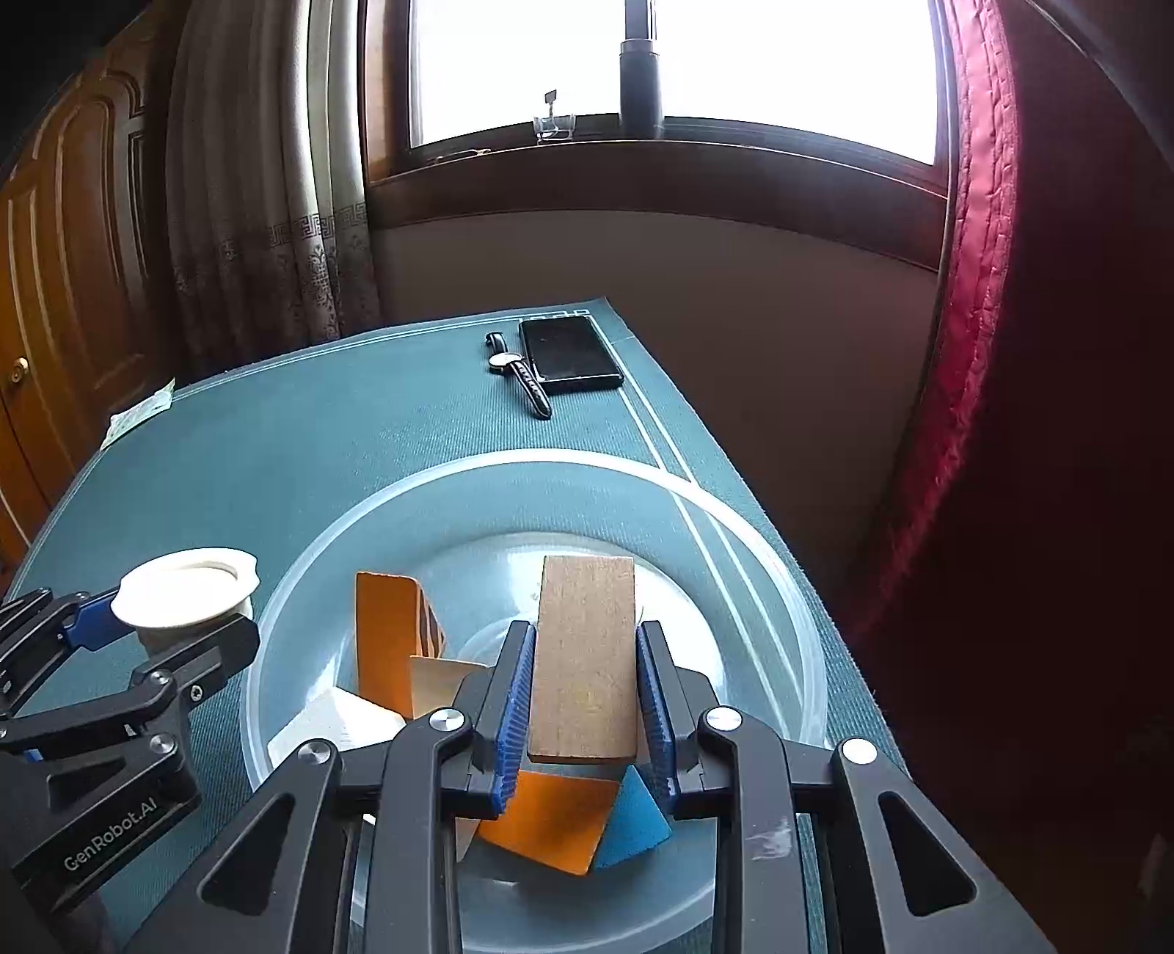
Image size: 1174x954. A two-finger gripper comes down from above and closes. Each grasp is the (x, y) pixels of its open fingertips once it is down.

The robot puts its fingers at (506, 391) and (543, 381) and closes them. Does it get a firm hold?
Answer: Yes

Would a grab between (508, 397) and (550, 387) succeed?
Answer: Yes

